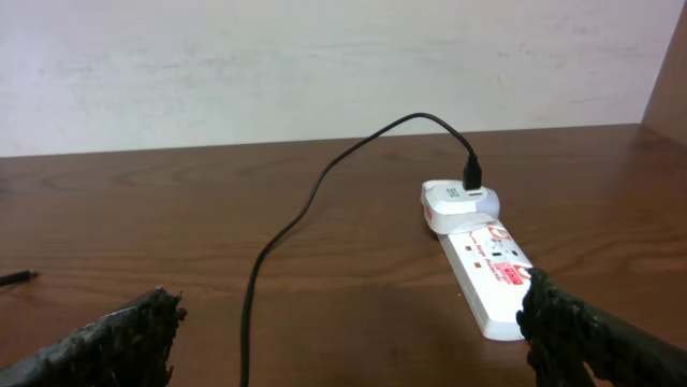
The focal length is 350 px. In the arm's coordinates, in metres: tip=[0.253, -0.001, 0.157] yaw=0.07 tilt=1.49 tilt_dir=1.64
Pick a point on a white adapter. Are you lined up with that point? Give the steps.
White adapter: pixel (490, 263)
Going straight down, the gripper lands: below the picture
Offset right in the picture ≈ 0.124 m
Offset up in the picture ≈ 0.171 m
Picture right, in the arm's axes = (cos(yaw), sin(yaw)) = (cos(0.07), sin(0.07)) = (0.998, 0.070)
Picture up, in the arm's axes = (-sin(yaw), cos(yaw)) = (-0.070, 0.998)
Move = offset right · picture right + offset up · picture up = 0.124 · (0.998, 0.070) + 0.171 · (-0.070, 0.998) = (0.112, 0.179) m
Goal = tip + move = (0.253, -0.001) + (0.112, 0.179) = (0.365, 0.178) m
Length of the move = √(0.112² + 0.179²) = 0.211 m
Lined up (within 0.02 m)? 0.211 ≥ 0.02, so no
